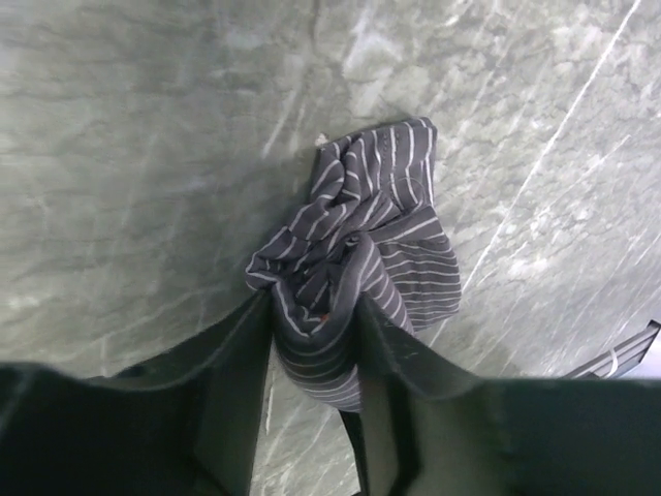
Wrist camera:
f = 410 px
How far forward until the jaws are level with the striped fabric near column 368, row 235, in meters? about 0.027 m
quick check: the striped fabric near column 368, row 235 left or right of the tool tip right
